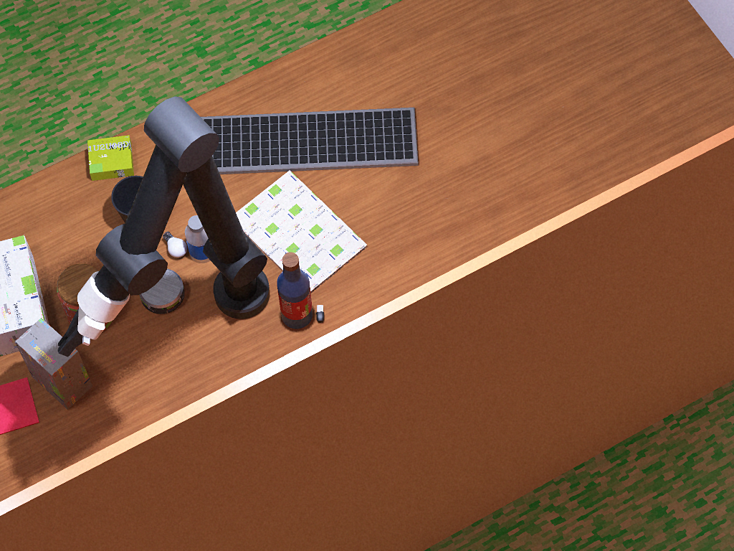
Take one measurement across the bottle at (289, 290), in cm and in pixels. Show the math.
Physical size ≈ 5.7 cm
Opposite edges: (278, 292), (309, 288)
Size in the image = √((309 − 278)² + (292 − 288)²) = 31 px
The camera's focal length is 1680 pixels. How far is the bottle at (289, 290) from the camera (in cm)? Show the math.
Depth = focal length × physical size / size in the image = 1680 × 5.7 / 31 = 308.9 cm
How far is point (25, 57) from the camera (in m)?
4.579
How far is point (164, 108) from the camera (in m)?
2.598
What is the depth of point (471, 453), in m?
3.513
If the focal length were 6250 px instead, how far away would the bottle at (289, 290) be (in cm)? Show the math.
Depth = focal length × physical size / size in the image = 6250 × 5.7 / 31 = 1149.2 cm
